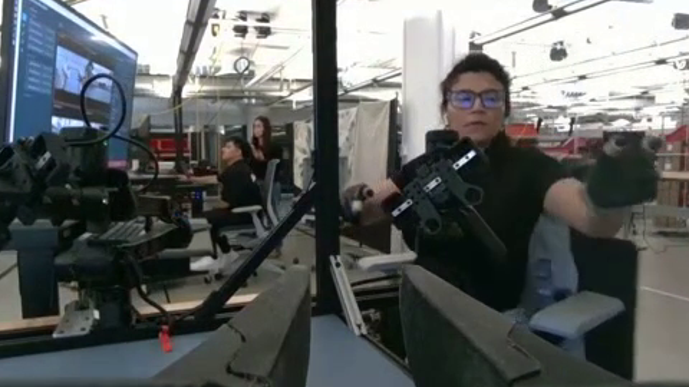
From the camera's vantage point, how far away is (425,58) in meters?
4.277

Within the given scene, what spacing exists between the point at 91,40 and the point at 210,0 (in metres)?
2.758

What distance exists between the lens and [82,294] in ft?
2.544

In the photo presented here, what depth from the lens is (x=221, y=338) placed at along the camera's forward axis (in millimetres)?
67

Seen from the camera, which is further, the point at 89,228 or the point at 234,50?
the point at 234,50

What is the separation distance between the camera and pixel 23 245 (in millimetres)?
976

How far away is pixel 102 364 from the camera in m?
0.611

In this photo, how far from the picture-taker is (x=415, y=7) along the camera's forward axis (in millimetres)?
4551

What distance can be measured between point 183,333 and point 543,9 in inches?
186.79

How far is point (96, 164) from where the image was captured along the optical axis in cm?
63.3

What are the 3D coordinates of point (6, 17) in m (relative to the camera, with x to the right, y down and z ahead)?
(-0.655, -0.341, 0.858)

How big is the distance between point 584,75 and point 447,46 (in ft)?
5.289

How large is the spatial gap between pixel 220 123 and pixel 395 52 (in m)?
2.003

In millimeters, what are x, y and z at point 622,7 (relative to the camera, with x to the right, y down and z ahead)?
(2644, -1775, 4626)

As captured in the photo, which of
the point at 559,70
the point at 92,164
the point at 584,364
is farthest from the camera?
the point at 559,70

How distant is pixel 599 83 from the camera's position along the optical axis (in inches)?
188.92

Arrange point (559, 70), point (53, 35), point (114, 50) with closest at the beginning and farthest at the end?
point (53, 35) → point (114, 50) → point (559, 70)

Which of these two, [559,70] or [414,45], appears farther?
[559,70]

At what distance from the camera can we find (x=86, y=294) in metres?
0.698

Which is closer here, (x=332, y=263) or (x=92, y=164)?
(x=92, y=164)

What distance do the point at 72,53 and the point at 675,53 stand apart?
5.211 metres

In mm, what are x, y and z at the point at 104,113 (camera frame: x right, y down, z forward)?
(-708, -235, 1324)

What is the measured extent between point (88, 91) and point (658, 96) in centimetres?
511.5
